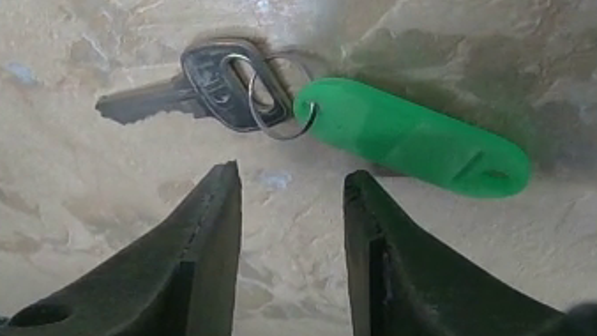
(1) If a reach ended at the green tag located at 419,138 instead of the loose silver key located at 193,91, which way must the arm go to fix it, right or left?
A) left
B) right
Solution: A) left
(2) Which would a vertical shutter slit moving right-to-left across the frame expose last, the green tag located at 419,138 or the loose silver key located at 193,91?
A) the green tag
B) the loose silver key
Solution: B) the loose silver key
